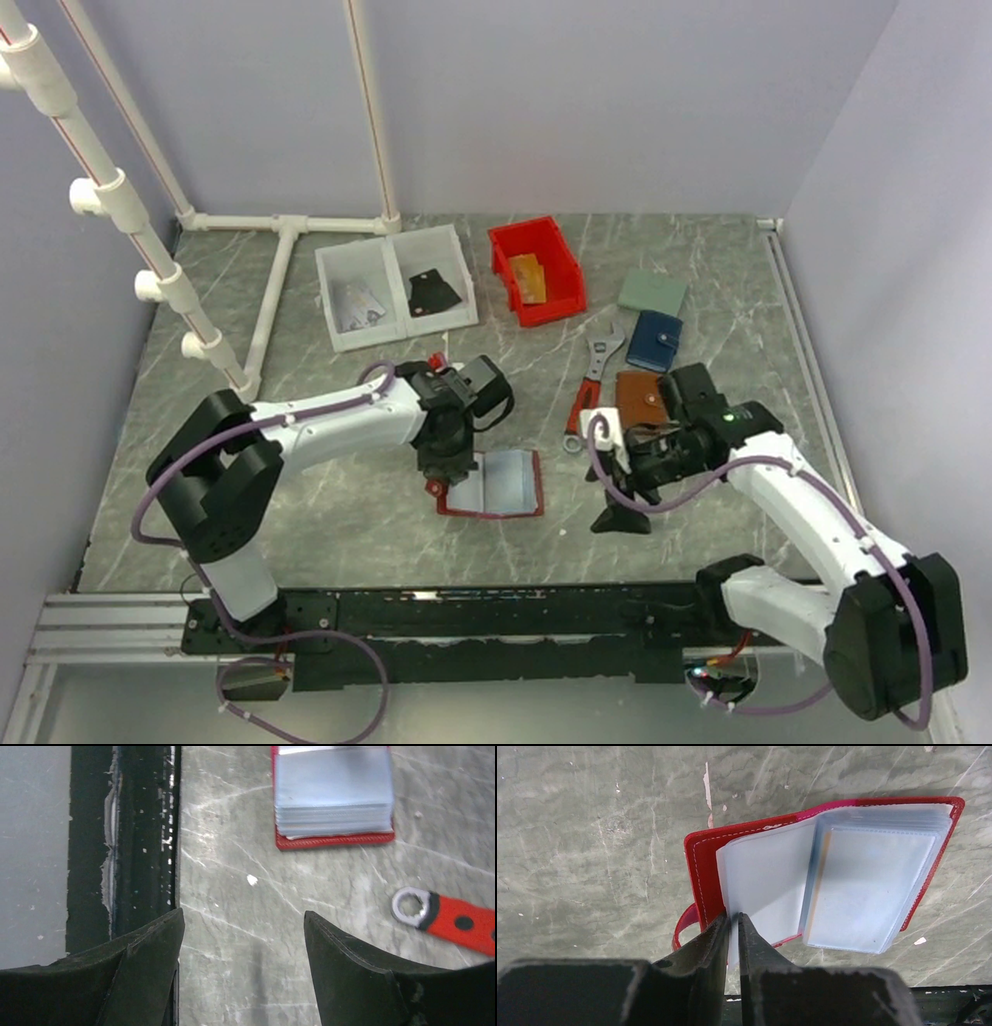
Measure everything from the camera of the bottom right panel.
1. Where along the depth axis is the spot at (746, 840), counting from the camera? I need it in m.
Approx. 0.127 meters
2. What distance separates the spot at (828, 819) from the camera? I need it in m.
Approx. 0.132 meters
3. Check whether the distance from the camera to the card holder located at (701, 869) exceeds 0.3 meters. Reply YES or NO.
NO
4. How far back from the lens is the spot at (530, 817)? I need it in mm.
Approx. 144 millimeters
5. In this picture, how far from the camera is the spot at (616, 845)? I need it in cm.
Approx. 15.6 centimeters
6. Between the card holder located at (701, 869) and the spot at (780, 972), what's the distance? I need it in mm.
Approx. 105 millimeters
